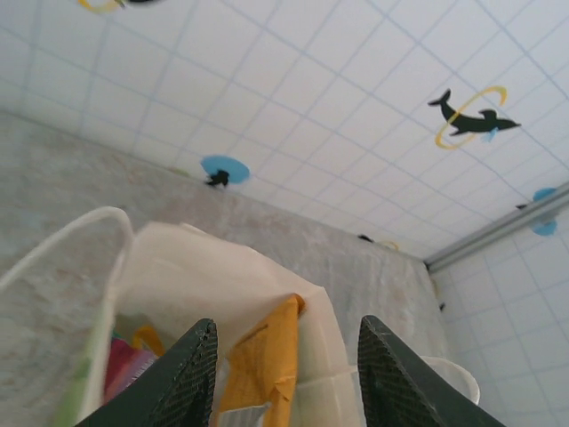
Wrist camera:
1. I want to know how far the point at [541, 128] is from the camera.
59.6 cm.
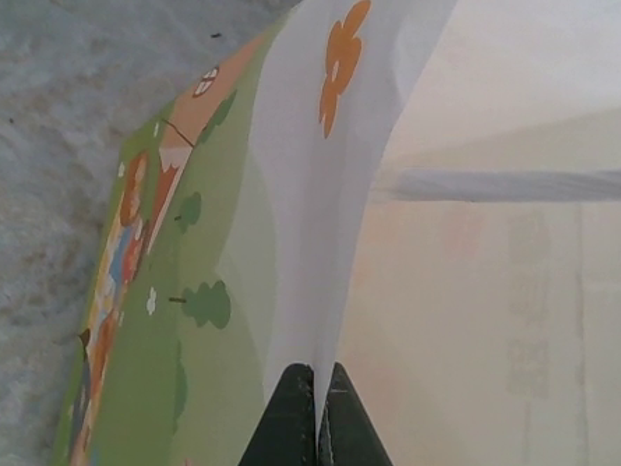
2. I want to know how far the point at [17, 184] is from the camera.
32.4 cm.
